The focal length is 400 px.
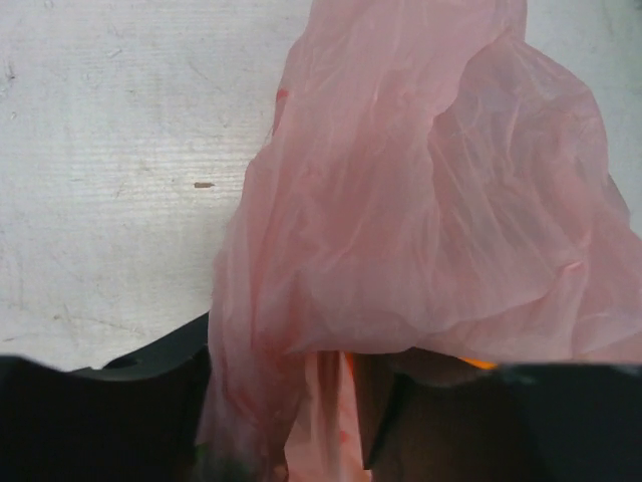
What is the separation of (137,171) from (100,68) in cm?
6.4

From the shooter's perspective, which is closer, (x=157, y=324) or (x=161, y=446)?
(x=161, y=446)

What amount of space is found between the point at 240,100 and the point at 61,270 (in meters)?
0.155

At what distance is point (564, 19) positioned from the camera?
28.9cm

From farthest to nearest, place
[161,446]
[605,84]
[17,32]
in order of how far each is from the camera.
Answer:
[605,84], [17,32], [161,446]

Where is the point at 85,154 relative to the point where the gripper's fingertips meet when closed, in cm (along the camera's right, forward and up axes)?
(-13.8, 9.1, 7.3)

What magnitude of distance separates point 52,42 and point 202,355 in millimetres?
247

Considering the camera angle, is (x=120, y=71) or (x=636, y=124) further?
(x=636, y=124)

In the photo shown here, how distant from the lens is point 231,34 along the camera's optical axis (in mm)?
249

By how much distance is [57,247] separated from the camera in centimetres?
24.2

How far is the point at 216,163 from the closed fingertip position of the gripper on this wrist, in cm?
14.1

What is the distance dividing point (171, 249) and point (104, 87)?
10.6 centimetres

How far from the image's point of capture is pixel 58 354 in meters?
0.248

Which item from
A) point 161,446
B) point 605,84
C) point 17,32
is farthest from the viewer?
point 605,84

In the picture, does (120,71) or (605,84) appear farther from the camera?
(605,84)

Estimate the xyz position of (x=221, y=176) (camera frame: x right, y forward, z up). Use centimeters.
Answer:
(-6.3, 25.6, 4.5)

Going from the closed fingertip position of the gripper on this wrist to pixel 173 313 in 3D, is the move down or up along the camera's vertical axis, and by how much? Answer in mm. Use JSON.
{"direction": "down", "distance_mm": 28}

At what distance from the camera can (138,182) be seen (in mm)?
247

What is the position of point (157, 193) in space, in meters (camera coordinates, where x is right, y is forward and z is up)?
(-0.102, 0.250, 0.033)

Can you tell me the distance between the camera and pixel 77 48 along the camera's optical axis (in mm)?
234

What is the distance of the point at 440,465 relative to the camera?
5.0 centimetres

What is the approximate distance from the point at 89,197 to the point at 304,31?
17.3 cm

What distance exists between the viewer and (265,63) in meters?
0.254

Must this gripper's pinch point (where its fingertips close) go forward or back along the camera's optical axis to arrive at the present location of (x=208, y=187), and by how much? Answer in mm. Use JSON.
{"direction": "forward", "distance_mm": 106}

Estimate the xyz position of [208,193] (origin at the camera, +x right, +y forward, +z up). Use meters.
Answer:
(-0.072, 0.256, 0.034)

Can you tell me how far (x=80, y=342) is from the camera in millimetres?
250

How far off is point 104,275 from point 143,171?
0.232 ft
